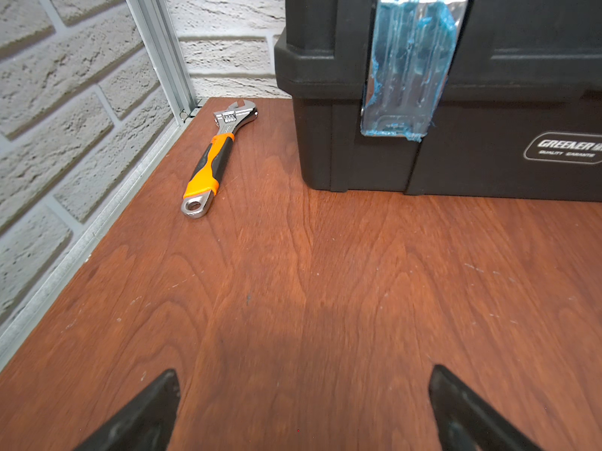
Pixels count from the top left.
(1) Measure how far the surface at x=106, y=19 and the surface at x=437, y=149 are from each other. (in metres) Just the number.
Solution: 0.372
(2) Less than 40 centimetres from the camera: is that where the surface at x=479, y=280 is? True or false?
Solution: true
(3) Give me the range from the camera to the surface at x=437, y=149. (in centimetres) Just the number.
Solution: 19.9
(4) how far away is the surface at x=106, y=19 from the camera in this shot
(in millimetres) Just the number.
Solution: 292
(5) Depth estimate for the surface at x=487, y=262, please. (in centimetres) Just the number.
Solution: 19.9
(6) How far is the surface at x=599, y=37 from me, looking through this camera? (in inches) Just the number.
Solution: 5.3
